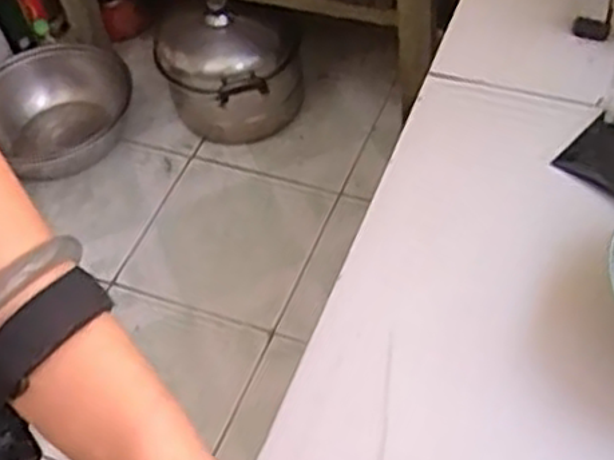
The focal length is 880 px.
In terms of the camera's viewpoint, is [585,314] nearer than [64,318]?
No

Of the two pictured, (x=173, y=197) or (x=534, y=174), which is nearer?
(x=534, y=174)

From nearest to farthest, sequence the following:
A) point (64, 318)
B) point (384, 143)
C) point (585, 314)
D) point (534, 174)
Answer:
point (64, 318), point (585, 314), point (534, 174), point (384, 143)

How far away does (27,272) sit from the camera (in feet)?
1.26

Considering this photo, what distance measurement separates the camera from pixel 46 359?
1.199 ft

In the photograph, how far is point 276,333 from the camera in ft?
4.51

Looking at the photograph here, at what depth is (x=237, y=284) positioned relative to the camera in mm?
1453

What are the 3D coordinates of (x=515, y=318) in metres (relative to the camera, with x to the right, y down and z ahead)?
(0.136, 0.058, 0.566)

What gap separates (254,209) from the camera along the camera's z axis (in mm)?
1549

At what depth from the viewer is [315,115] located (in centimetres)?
161.8

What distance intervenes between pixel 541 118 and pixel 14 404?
409 mm

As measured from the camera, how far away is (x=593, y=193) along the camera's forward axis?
1.941 ft

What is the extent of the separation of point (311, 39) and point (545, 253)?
1168mm

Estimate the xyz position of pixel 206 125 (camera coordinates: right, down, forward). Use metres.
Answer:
(-0.181, -0.192, 1.609)

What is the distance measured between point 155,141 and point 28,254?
129.1 cm

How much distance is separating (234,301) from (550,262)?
2.964 feet

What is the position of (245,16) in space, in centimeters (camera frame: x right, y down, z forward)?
(-10.7, -37.5, 154.3)

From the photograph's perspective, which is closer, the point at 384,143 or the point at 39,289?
the point at 39,289

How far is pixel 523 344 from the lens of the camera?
55.4 centimetres

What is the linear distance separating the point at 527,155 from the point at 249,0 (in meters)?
0.98

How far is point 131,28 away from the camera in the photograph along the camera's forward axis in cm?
182.4

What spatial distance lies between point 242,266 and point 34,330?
1113 mm

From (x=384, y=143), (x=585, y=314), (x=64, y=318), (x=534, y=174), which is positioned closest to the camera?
(x=64, y=318)
